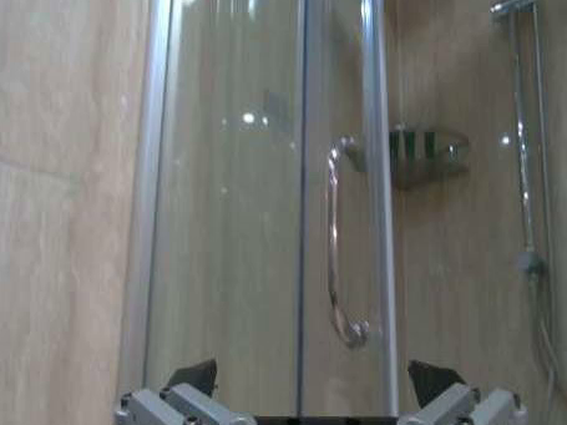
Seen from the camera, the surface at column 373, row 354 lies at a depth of 0.378 m.
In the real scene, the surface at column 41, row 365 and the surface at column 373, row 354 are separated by 0.503 m, point to point.
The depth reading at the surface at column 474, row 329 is 1.084 m.
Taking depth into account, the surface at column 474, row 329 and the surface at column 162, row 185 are 0.862 m apart.
